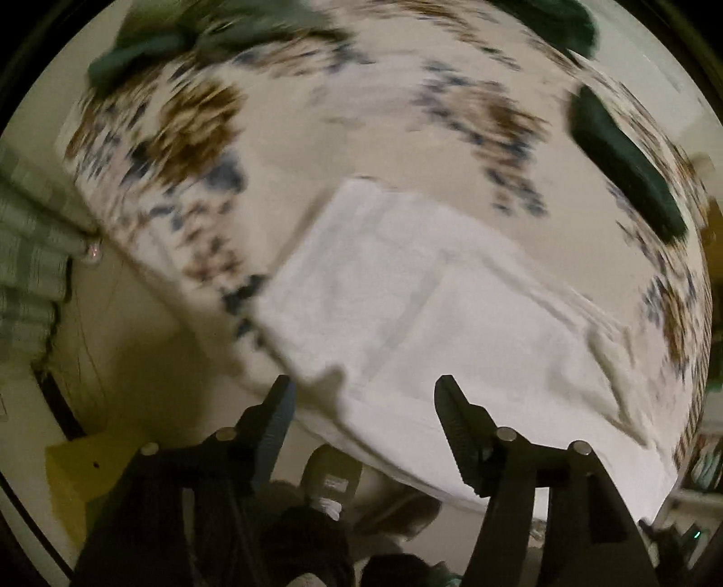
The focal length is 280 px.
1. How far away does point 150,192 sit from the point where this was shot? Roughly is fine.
25 cm
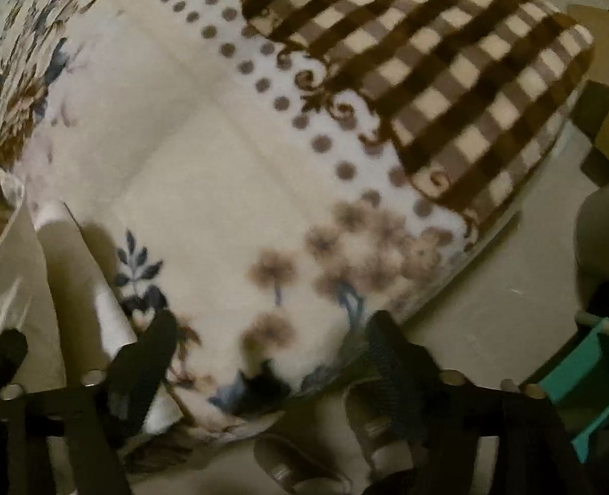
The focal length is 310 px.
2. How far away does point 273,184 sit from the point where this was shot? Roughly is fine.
17 cm
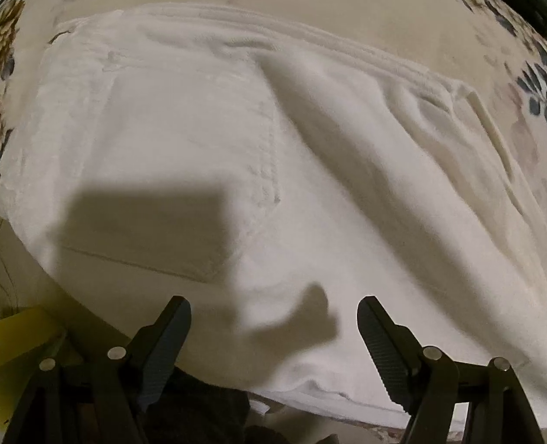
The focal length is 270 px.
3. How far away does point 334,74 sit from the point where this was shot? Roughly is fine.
15 cm
